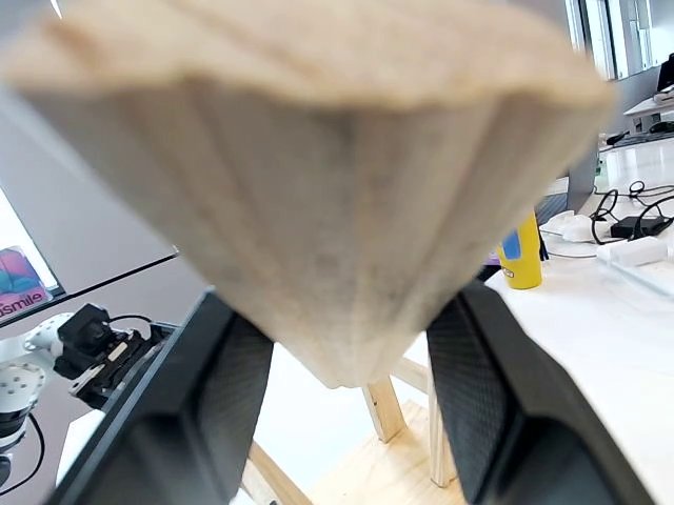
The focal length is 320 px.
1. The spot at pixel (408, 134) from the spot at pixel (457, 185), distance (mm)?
I'd say 12 millimeters.
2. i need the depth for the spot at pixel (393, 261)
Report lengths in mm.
Somewhere near 58 millimeters.
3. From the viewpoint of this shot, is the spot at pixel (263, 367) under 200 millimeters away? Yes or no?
Yes
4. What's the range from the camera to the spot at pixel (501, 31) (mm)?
Approximately 43 millimeters.
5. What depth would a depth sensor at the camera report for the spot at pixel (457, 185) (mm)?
48 millimeters or so.
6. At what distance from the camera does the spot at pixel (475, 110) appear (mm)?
Close to 41 millimeters.
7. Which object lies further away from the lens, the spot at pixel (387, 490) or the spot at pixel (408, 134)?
The spot at pixel (387, 490), it's more distant.
